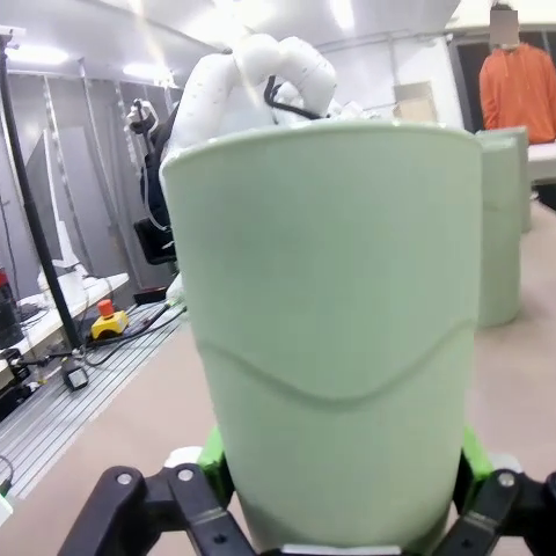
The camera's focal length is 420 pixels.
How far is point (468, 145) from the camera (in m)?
0.073
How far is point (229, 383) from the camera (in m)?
0.085
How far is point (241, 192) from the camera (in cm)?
6.6
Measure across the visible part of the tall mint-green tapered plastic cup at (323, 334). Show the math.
Real size ≈ 5.8 cm
Endpoints: (196, 336), (473, 332)
Size in the image = sqrt((473 - 196)^2 + (336 - 332)^2) = 277 px
